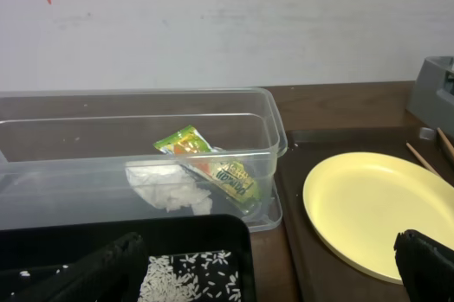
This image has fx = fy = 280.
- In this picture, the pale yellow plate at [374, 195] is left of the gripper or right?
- right
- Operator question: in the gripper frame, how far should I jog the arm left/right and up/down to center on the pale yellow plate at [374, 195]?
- right 12.6cm; down 12.8cm
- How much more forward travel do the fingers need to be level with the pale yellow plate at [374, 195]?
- approx. 20.7cm
